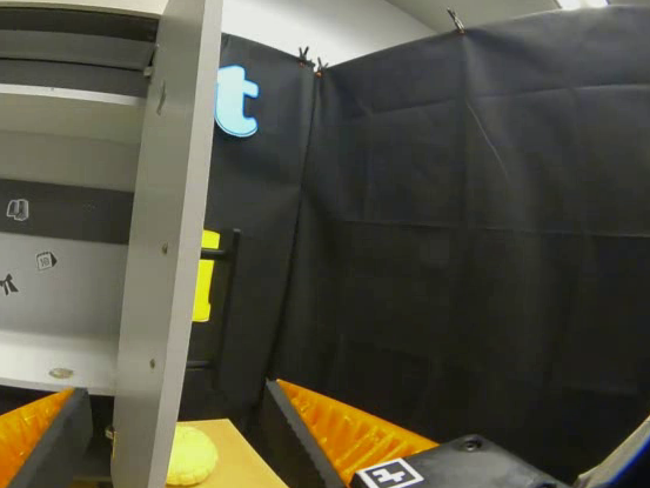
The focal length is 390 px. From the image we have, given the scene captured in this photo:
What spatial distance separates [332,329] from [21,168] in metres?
0.977

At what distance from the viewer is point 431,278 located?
37.78 inches

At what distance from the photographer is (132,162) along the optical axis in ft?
2.278

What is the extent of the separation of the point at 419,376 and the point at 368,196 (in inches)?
23.25

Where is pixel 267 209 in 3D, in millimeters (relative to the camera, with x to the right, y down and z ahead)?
(-189, -127, 1233)

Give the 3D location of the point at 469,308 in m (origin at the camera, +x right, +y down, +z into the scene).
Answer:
(0.369, 0.174, 0.876)

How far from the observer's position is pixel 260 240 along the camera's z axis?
1.224 m

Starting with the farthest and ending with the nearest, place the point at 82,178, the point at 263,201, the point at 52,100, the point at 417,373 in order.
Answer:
1. the point at 263,201
2. the point at 417,373
3. the point at 82,178
4. the point at 52,100

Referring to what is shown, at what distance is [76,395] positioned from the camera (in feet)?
0.382

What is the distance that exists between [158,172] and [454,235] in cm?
80.1

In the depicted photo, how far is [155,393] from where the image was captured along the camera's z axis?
0.762 ft

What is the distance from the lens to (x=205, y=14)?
0.723 ft

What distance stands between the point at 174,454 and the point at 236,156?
38.18 inches

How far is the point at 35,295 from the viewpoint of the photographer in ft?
1.926

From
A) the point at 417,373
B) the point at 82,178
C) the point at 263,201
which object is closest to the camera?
the point at 82,178

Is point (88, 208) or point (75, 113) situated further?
point (88, 208)

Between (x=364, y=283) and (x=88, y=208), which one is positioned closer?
(x=88, y=208)

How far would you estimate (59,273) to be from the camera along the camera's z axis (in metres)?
0.616

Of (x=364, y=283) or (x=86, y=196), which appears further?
(x=364, y=283)

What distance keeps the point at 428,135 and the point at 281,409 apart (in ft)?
3.383

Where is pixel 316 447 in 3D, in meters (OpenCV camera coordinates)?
(0.004, 0.069, 0.101)

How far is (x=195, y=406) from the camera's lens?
44.73 inches

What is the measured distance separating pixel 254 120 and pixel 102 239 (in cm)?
73.2
